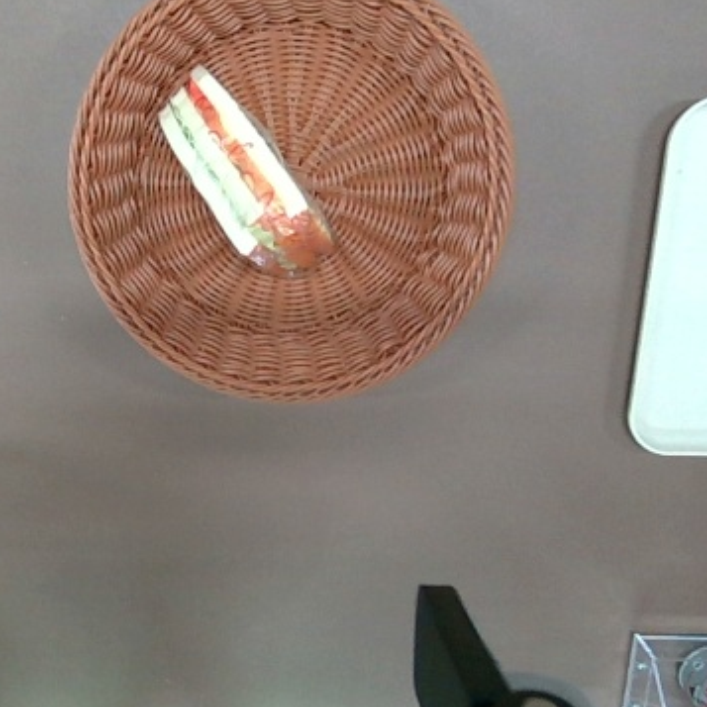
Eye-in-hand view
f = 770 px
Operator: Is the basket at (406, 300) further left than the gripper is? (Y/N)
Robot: N
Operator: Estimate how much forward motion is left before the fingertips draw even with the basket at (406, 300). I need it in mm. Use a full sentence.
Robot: Measured along the approach axis, the fingertips are short of the basket at (406, 300) by 398 mm.
